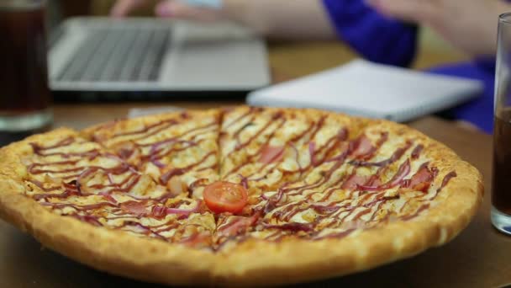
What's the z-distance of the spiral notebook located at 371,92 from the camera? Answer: about 48.9 in
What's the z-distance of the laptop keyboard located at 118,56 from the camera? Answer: about 56.1 in
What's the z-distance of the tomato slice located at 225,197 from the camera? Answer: about 35.4 in
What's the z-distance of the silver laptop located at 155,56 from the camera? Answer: about 56.2 in
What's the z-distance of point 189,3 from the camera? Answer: about 65.2 in
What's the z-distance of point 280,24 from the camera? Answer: about 65.2 in
